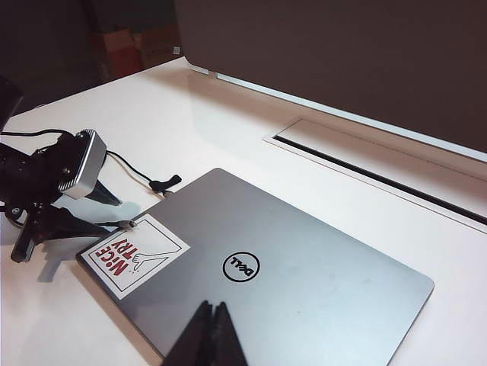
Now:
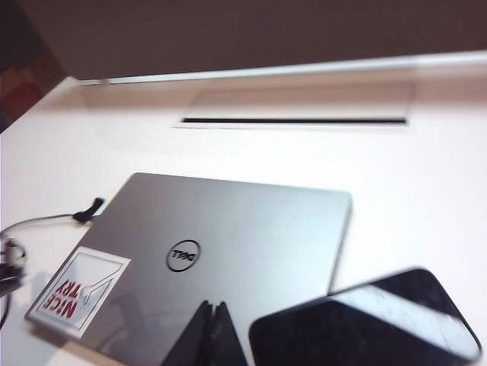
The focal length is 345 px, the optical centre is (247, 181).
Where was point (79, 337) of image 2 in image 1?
[119, 298]
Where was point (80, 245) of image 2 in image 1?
[148, 212]
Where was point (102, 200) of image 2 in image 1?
[179, 180]
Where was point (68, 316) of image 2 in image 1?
[115, 274]
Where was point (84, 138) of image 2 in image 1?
[179, 117]
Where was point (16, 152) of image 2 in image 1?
[115, 105]
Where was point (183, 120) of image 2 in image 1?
[275, 137]
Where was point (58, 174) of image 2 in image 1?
[146, 140]
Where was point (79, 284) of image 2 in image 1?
[135, 249]
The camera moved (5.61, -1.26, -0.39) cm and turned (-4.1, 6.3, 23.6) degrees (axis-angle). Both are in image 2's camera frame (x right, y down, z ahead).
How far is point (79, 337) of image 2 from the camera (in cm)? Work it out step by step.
Same point in image 1: (119, 298)
Lens distortion: small
Corrected for the turn = (119, 298) rotated by (4.1, -6.3, -23.6) degrees = (134, 325)
Shift in x = 134 − 79 = 55 px
Pixels from centre = 134 − 247 = -113 px
Depth = (focal length × move right − pixels from centre × move ahead) / shift = (345 × 5.61 − (-113) × (-0.39)) / 55 = (1935.45 − 44.07) / 55 = 1891.38 / 55 = 34.4 cm
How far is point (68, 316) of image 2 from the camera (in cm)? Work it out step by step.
Same point in image 1: (115, 274)
Lens distortion: small
Corrected for the turn = (115, 274) rotated by (4.1, -6.3, -23.6) degrees = (119, 305)
Shift in x = 119 − 68 = 51 px
Pixels from centre = 119 − 247 = -128 px
Depth = (focal length × move right − pixels from centre × move ahead) / shift = (345 × 5.61 − (-128) × (-0.39)) / 51 = (1935.45 − 49.92) / 51 = 1885.53 / 51 = 37.0 cm
